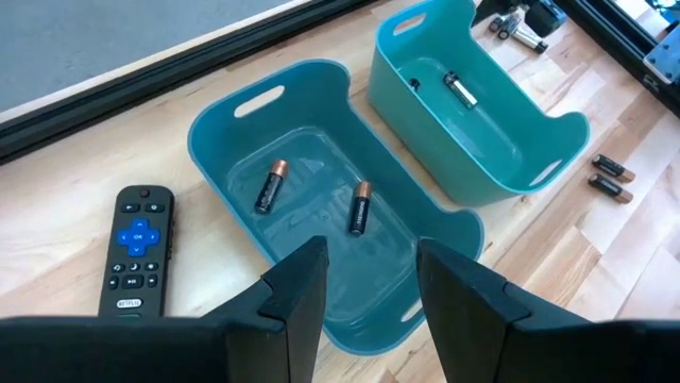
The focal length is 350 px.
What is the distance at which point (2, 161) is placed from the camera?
0.27 metres

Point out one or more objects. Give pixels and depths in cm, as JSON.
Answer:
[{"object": "black remote", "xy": [133, 250], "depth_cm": 24.7}]

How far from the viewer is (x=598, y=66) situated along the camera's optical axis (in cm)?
49.6

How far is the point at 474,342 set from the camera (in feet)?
0.23

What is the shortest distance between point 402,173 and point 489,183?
0.07m

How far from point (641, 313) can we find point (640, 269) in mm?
49

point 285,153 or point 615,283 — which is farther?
point 615,283

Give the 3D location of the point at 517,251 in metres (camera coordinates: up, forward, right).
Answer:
(-0.057, 0.348, 0.178)

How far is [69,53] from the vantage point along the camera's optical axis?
122.1 centimetres

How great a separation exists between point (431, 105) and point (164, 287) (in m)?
0.32

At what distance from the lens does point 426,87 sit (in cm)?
39.4

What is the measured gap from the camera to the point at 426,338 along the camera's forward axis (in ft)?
0.97

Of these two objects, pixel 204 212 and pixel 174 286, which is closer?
pixel 174 286

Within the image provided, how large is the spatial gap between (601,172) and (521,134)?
0.428 ft

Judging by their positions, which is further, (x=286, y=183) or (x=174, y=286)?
(x=286, y=183)

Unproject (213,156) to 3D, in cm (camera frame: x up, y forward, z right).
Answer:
(3.0, 26.9, -10.2)

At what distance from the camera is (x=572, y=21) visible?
0.52 metres

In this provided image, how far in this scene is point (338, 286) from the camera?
29.0 cm
